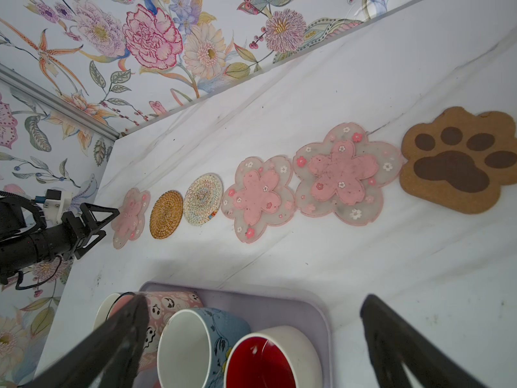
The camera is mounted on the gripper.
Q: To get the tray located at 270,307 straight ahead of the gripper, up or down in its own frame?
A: down
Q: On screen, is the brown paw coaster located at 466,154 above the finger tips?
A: yes
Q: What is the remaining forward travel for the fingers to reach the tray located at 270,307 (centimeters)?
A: about 13.6 cm
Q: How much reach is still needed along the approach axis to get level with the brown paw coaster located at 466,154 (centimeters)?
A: about 17.5 cm
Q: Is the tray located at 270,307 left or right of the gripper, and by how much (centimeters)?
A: 2.8 cm to the right
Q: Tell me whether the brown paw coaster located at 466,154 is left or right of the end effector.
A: right
